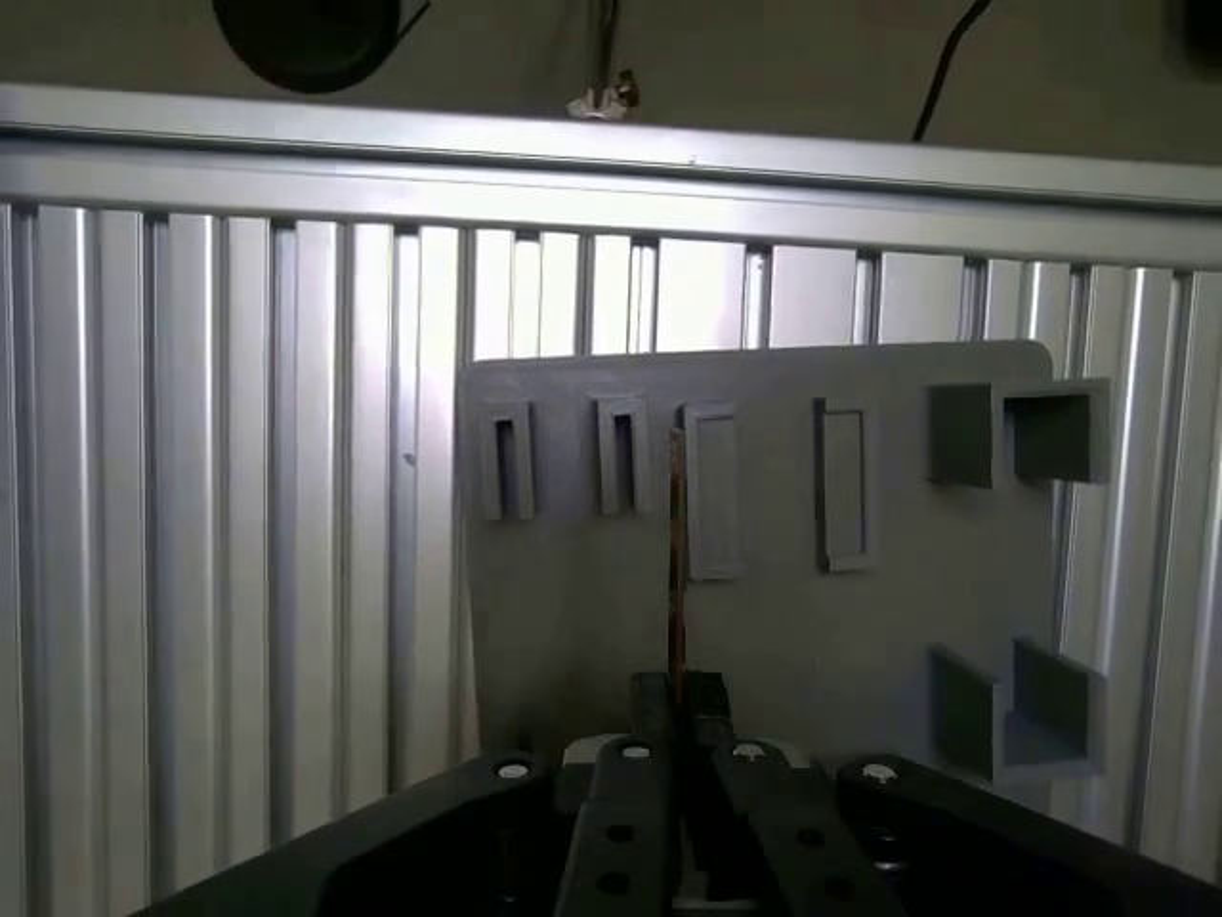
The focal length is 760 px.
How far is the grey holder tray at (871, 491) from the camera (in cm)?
26.9
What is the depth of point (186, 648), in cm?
25.2
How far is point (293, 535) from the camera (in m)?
0.253
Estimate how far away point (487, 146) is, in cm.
24.6
